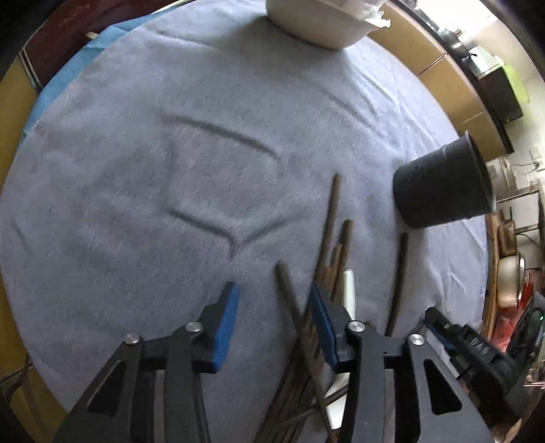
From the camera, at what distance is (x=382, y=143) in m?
0.201

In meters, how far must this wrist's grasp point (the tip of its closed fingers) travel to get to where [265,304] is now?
0.013

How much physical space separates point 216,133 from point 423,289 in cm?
26.7

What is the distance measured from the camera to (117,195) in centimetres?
11.1

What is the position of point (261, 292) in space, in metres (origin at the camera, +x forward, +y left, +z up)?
(0.134, 0.007, -0.038)

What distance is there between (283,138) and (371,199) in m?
0.098

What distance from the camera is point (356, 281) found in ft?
0.526

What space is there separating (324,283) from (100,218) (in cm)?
16.6

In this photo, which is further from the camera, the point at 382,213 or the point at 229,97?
the point at 382,213

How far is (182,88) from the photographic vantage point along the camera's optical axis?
0.441ft

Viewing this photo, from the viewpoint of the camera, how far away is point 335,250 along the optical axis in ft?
0.513

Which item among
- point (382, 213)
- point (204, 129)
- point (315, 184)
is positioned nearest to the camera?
point (204, 129)

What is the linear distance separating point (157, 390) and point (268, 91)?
259 millimetres

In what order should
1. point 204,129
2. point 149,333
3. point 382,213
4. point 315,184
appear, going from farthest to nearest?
1. point 382,213
2. point 315,184
3. point 204,129
4. point 149,333

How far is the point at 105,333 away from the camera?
0.311 feet

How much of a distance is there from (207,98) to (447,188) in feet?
0.716

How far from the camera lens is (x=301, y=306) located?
0.142m

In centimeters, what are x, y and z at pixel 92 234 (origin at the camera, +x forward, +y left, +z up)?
(10.2, 12.0, -0.1)

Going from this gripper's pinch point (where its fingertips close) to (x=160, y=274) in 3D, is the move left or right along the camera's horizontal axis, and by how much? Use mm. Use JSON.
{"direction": "left", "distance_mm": 69}

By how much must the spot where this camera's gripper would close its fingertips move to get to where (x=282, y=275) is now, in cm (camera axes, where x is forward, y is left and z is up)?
(0.8, -0.7, 0.7)

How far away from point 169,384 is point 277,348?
0.325 feet

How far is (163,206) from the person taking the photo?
121 mm

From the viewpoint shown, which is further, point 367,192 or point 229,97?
point 367,192

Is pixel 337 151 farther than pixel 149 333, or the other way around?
pixel 337 151

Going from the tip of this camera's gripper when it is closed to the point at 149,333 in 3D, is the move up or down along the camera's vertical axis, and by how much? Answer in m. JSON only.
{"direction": "down", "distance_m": 0.029}

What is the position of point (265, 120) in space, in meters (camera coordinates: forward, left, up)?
(0.154, 0.005, 0.094)

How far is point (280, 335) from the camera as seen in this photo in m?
0.134
